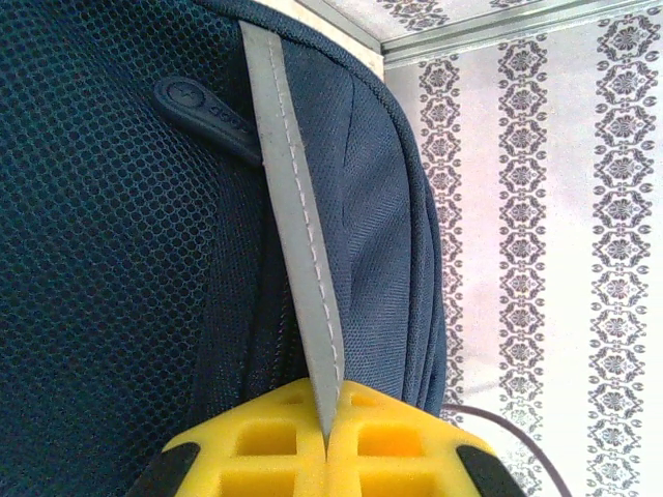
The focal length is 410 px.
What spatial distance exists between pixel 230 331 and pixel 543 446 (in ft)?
2.584

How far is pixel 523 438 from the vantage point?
2.329ft

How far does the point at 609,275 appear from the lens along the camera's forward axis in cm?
61.2

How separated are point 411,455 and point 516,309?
0.697 m

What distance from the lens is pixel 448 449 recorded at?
6.2 cm

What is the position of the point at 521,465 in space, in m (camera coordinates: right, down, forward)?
(0.351, 0.380, 0.718)

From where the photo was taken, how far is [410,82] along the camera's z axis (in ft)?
2.413

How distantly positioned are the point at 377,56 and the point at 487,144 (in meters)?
0.234

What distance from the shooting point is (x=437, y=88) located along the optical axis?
0.712m

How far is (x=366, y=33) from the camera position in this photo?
64.8 cm

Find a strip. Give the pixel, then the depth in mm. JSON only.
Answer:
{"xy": [295, 237], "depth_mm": 83}

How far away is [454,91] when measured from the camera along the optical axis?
0.699 metres

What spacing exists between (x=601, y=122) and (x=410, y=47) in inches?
12.86

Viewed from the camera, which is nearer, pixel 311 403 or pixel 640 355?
pixel 311 403

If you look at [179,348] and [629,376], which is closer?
[179,348]

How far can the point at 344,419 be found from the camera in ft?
0.235

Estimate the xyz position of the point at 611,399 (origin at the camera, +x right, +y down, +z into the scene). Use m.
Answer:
(0.450, 0.231, 0.632)
